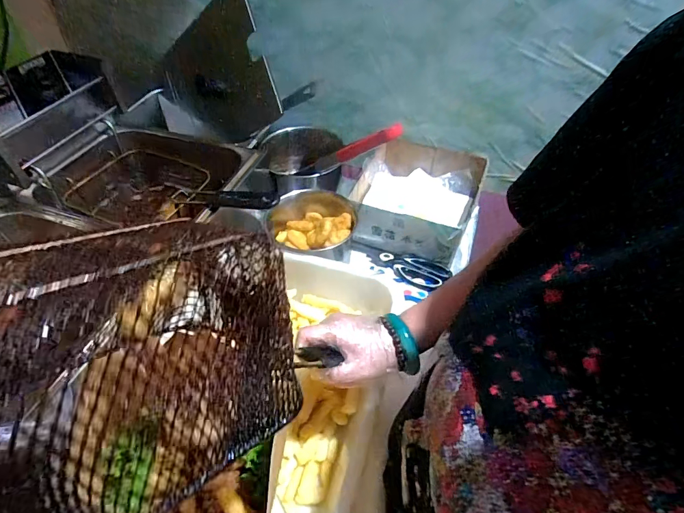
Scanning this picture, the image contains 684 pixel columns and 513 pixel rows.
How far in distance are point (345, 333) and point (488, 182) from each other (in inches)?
21.67

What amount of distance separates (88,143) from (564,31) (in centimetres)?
83.4

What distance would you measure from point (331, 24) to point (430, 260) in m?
0.464

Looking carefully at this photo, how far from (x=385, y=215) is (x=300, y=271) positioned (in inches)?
7.17

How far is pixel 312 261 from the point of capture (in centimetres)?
61.4

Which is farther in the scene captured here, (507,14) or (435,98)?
(435,98)

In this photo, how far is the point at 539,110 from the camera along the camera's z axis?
70.1 centimetres

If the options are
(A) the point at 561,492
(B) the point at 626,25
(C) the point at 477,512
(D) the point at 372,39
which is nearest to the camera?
(A) the point at 561,492

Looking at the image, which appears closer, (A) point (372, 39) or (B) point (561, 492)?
(B) point (561, 492)

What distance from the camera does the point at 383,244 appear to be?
29.61 inches

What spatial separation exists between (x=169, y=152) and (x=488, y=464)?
77.9 centimetres

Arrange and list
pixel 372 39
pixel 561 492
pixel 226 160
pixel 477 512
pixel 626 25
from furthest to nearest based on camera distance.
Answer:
pixel 226 160 > pixel 372 39 > pixel 626 25 > pixel 477 512 > pixel 561 492

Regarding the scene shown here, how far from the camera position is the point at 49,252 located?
24.5 centimetres

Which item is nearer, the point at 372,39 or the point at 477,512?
the point at 477,512

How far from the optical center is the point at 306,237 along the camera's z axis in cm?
69.7

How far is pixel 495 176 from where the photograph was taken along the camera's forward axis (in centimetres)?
80.3

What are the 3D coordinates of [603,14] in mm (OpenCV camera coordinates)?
(359, -335, 578)

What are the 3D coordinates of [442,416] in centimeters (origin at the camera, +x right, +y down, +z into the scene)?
(6.2, 9.9, 25.3)

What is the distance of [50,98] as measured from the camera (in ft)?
2.241

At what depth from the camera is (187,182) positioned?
0.792 m

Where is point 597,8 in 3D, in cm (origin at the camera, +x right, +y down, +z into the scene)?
(34.9, -34.2, 57.6)

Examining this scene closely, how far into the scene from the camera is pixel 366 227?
0.738 metres

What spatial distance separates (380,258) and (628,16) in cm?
48.4
